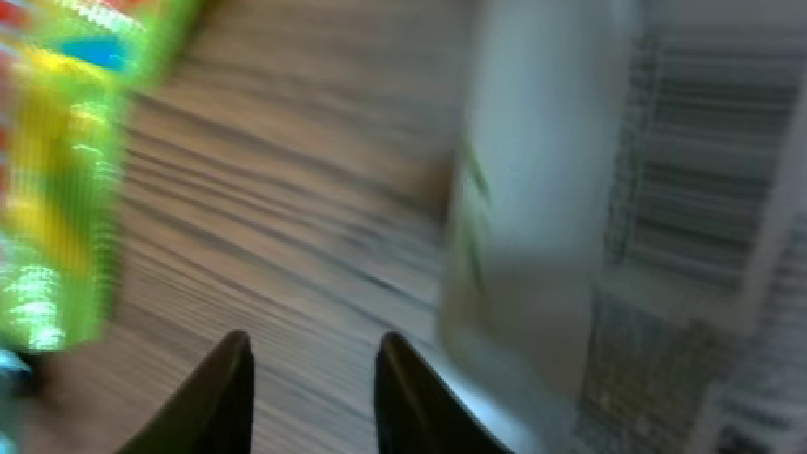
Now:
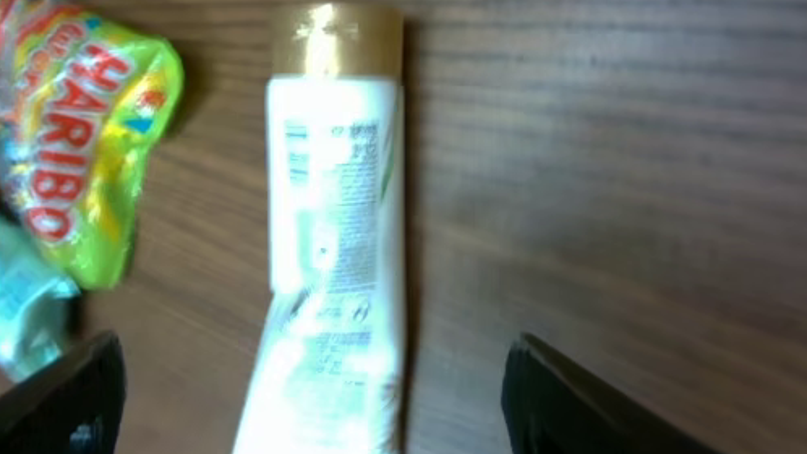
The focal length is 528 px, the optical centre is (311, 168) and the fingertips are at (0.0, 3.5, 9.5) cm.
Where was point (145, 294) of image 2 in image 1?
[142, 345]
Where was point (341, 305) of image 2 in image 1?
out of view
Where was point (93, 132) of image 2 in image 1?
out of view
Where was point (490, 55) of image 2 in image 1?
out of view
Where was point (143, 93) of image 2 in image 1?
out of view
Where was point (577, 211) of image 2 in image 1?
out of view
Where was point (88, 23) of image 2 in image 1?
out of view
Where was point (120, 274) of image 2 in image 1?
[97, 319]
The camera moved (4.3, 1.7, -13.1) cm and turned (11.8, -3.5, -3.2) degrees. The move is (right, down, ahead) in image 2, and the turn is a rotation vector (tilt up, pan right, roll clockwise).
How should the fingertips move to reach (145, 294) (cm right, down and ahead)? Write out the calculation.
Match in image 1: (142, 345)
Lens distortion: small
Without the rotation = (142, 345) rotated by (-11.8, 3.5, 3.2) degrees = (149, 462)
Shift in y = 462 − 294 = 168 px
Pixels from centre = 462 − 168 = 294 px
Depth = (focal length × move down − pixels from centre × move ahead) / shift = (528 × 1.7 − 294 × (-13.1)) / 168 = (897.6 − (-3851.4)) / 168 = 4749 / 168 = 28.3 cm
Right of the camera = (x − centre x) × depth / focal length = (145 − 311) × 28.3 / 528 = -8.9 cm
Down from the camera = (y − centre y) × depth / focal length = (294 − 168) × 28.3 / 528 = 6.8 cm
Offset = (right, down, depth) − fingertips = (-8.9, 6.8, 28.3) − (0.0, 3.5, 9.5) = (-8.9, 3.3, 18.8) cm
Between the fingers? no
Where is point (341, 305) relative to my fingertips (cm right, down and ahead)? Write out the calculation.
Match in image 1: out of view, so can't triangulate
Depth by eye ≈ 19.0 cm
Right of the camera = (x − centre x) × depth / focal length = (341 − 311) × 19.0 / 528 = 1.1 cm
Down from the camera = (y − centre y) × depth / focal length = (305 − 168) × 19.0 / 528 = 4.9 cm
Offset = (right, down, depth) − fingertips = (1.1, 4.9, 19.0) − (0.0, 3.5, 9.5) = (1.1, 1.4, 9.5) cm
Between the fingers? no
